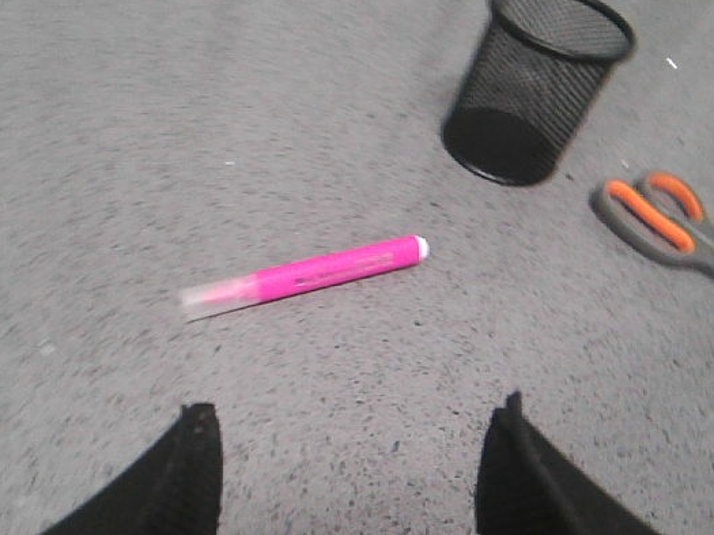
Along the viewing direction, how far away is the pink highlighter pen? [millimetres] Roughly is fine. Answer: roughly 316 mm
